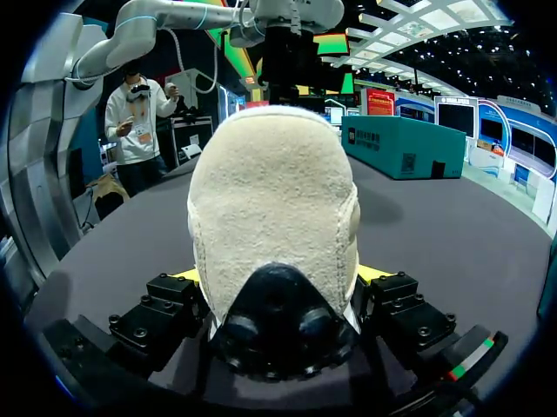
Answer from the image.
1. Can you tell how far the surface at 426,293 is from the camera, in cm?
Estimated at 10.2 centimetres.
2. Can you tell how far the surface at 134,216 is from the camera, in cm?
Estimated at 25.2 centimetres.
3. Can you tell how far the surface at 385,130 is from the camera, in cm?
Estimated at 35.8 centimetres.
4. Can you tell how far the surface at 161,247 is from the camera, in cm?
Estimated at 18.1 centimetres.
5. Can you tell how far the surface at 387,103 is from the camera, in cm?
Estimated at 554.7 centimetres.
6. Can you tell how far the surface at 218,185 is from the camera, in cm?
Estimated at 6.1 centimetres.
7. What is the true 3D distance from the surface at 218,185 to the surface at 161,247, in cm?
Around 18.2 centimetres, point to point.
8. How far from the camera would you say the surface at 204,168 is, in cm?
Around 6.2 centimetres.
